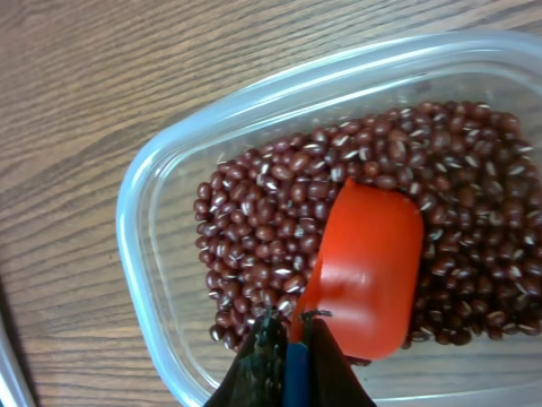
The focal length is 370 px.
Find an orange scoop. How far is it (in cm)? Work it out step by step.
Position in the image: (361, 286)
Endpoints: (319, 255), (413, 288)
Size in pixels = sqrt((413 - 319)**2 + (288 - 255)**2) = 100 px
True size ~ 3.6 cm
Distance = focal length * true size / size in pixels = 370 * 3.6 / 100 = 13.3 cm
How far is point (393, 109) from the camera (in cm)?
13.8
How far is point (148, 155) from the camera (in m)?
0.121
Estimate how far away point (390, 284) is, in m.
0.124
